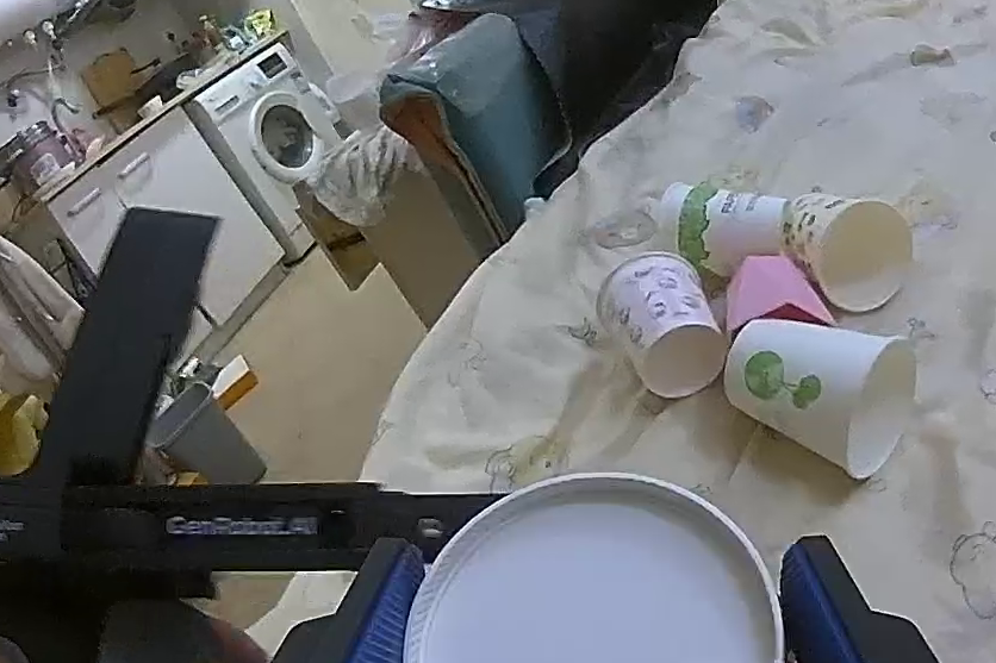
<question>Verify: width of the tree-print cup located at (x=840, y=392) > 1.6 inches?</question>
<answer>Yes.</answer>
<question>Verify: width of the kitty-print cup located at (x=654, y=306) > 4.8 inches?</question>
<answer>No.</answer>
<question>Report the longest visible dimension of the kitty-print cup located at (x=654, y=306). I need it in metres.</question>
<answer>0.090 metres.</answer>
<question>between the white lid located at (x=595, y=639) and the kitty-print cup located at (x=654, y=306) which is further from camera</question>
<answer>The kitty-print cup.</answer>
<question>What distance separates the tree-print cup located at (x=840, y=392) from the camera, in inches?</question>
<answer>12.5 inches.</answer>
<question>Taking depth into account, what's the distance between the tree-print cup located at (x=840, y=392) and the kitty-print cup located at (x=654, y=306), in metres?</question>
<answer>0.139 metres.</answer>
